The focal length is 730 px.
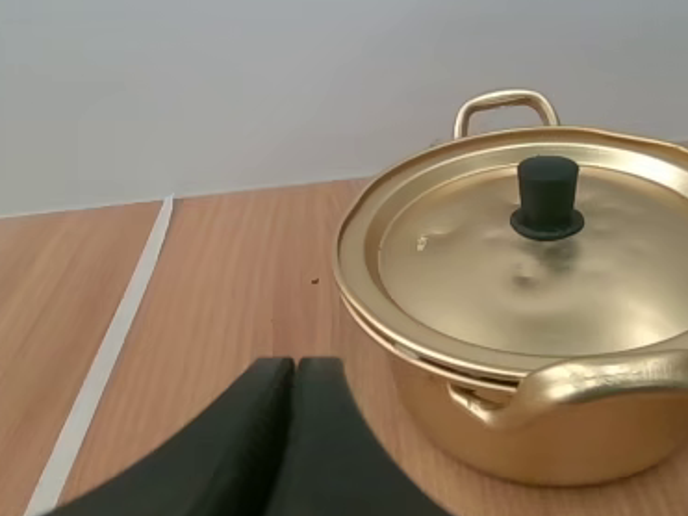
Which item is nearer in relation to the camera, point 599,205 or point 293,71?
point 599,205

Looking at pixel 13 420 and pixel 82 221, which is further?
pixel 82 221

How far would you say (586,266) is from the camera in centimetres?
25.5

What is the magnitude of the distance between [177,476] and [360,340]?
27.9cm

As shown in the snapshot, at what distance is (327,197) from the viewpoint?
0.477m

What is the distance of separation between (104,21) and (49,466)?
26.1 centimetres

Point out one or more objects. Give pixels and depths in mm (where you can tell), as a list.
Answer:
- pot (566,422)
- lid (564,255): 260 mm

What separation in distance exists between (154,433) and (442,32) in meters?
0.282

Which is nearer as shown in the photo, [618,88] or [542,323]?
[542,323]

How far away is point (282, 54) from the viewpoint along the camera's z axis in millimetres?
447

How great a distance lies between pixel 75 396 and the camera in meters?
0.352

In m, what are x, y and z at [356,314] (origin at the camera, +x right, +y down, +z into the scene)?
(0.005, 0.020, 0.260)

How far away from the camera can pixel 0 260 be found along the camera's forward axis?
1.538 feet

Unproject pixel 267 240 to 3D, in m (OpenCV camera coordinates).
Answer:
(-0.046, -0.011, 0.445)

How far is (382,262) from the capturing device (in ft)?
0.949

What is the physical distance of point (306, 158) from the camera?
0.489 meters

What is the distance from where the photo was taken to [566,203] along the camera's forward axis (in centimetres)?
26.5

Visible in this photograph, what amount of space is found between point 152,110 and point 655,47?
325 millimetres
